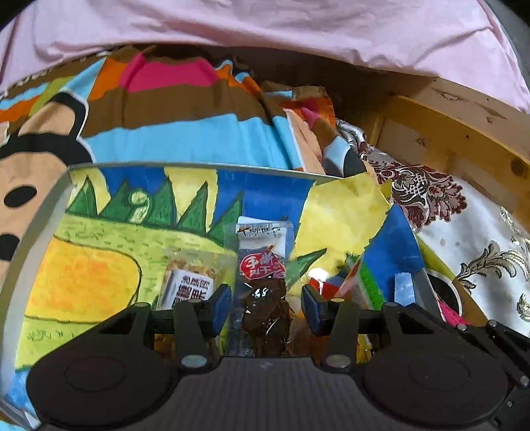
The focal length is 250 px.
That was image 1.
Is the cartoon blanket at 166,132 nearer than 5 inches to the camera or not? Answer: no
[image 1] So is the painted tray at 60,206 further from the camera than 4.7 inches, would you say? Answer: yes
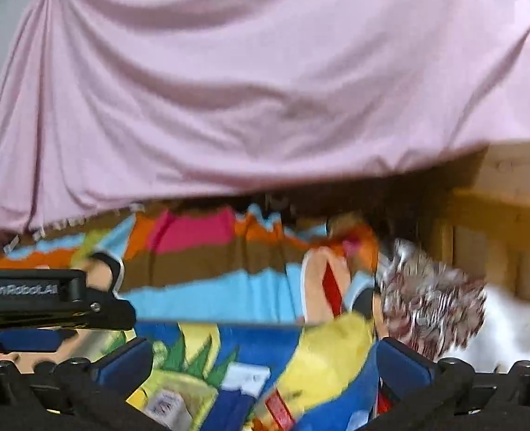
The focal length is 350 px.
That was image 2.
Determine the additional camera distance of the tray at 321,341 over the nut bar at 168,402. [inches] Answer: 2.5 inches, approximately.
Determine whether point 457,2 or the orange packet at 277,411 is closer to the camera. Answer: The orange packet at 277,411, by the look of it.
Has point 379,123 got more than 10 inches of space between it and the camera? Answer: yes
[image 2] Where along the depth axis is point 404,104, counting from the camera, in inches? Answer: It's about 18.7 inches away.
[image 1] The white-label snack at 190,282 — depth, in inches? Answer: 5.9 inches, roughly.
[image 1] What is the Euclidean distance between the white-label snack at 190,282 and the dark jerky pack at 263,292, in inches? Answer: Just about 1.9 inches.
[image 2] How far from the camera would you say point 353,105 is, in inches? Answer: Point 353,105 sits about 19.5 inches away.
